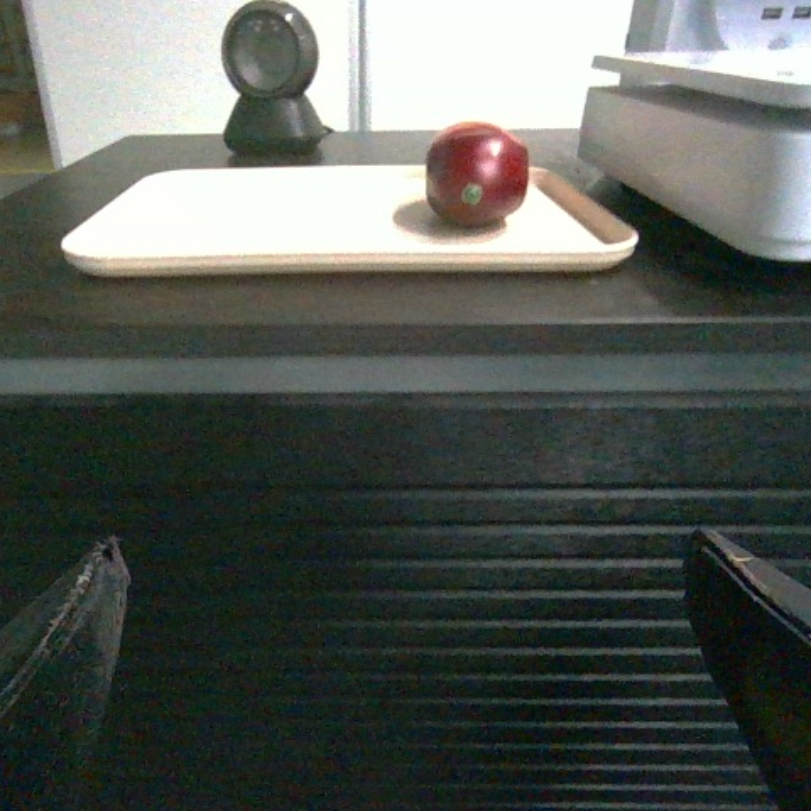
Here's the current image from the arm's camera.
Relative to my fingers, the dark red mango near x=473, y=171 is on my right.
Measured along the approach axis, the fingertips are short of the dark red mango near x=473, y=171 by 32.4 centimetres.
